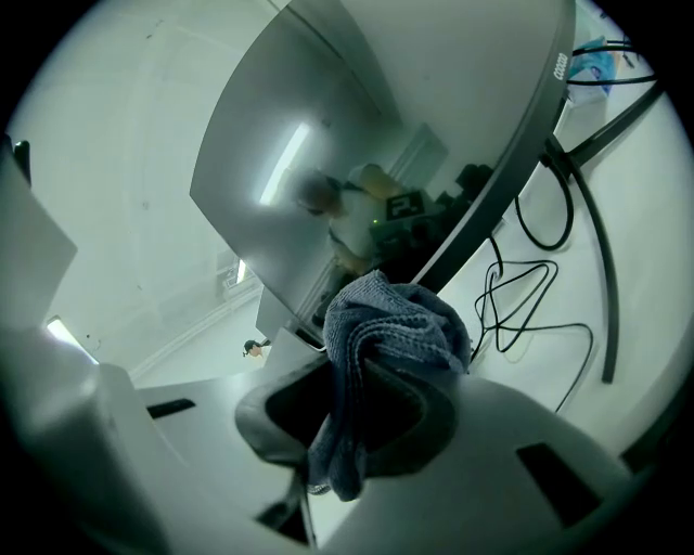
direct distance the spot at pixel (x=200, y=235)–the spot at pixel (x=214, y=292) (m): 1.76
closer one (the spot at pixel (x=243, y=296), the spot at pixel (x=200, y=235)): spot at pixel (x=200, y=235)
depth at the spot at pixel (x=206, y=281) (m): 3.08
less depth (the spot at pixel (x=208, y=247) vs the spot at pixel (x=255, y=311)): spot at pixel (x=208, y=247)
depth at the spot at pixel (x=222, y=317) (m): 3.23
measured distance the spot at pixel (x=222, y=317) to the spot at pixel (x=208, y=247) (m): 1.63
